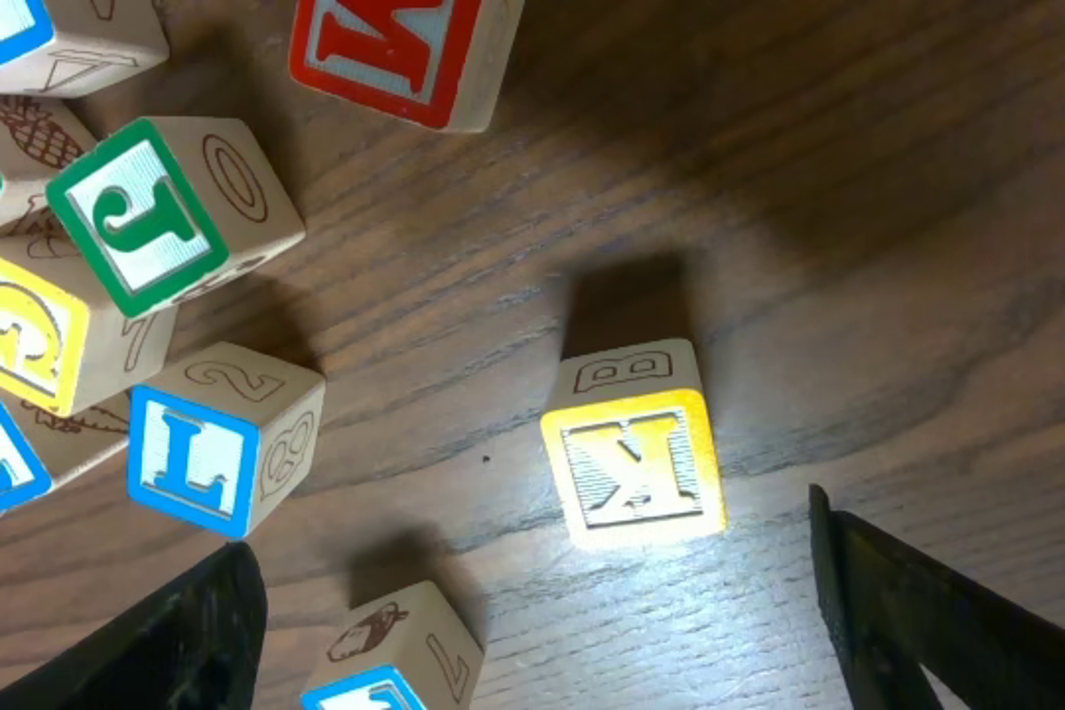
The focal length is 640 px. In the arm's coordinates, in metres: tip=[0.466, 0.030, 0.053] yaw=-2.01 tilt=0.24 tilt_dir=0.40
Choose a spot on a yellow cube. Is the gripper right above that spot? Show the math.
Yellow cube: pixel (628, 432)
Where the gripper would land: (551, 493)
Offset right in the picture ≈ 0.013 m
Offset up in the picture ≈ 0.014 m
Picture right, in the arm's axes = (cos(yaw), sin(yaw)) = (cos(-2.01), sin(-2.01)) = (-0.425, -0.905)
Picture up, in the arm's axes = (-sin(yaw), cos(yaw)) = (0.905, -0.425)
Move = offset right × picture right + offset up × picture up = 0.013 × (-0.425, -0.905) + 0.014 × (0.905, -0.425) = (0.007, -0.018) m
New position = tip + move = (0.466, 0.030) + (0.007, -0.018) = (0.473, 0.012) m
Length of the move = √(0.007² + (-0.018)²) = 0.019 m
Lined up (within 0.02 m)? 0.019 < 0.02, so yes
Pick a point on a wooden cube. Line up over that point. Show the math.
Wooden cube: pixel (227, 411)
Where the gripper would land: (551, 493)
Offset right in the picture ≈ -0.069 m
Offset up in the picture ≈ 0.012 m
Picture right, in the arm's axes = (cos(yaw), sin(yaw)) = (cos(-2.01), sin(-2.01)) = (-0.425, -0.905)
Picture up, in the arm's axes = (-sin(yaw), cos(yaw)) = (0.905, -0.425)
Move = offset right × picture right + offset up × picture up = -0.069 × (-0.425, -0.905) + 0.012 × (0.905, -0.425) = (0.040, 0.057) m
New position = tip + move = (0.466, 0.030) + (0.040, 0.057) = (0.506, 0.087) m
Length of the move = √(0.040² + 0.057²) = 0.070 m
Already lined up (within 0.02 m)? 0.070 ≥ 0.02, so no
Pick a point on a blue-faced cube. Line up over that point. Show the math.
Blue-faced cube: pixel (0, 46)
Where the gripper would land: (551, 493)
Offset right in the picture ≈ -0.101 m
Offset up in the picture ≈ 0.082 m
Picture right, in the arm's axes = (cos(yaw), sin(yaw)) = (cos(-2.01), sin(-2.01)) = (-0.425, -0.905)
Picture up, in the arm's axes = (-sin(yaw), cos(yaw)) = (0.905, -0.425)
Move = offset right × picture right + offset up × picture up = -0.101 × (-0.425, -0.905) + 0.082 × (0.905, -0.425) = (0.117, 0.057) m
New position = tip + move = (0.466, 0.030) + (0.117, 0.057) = (0.583, 0.087) m
Length of the move = √(0.117² + 0.057²) = 0.130 m
Already lined up (within 0.02 m)? 0.130 ≥ 0.02, so no
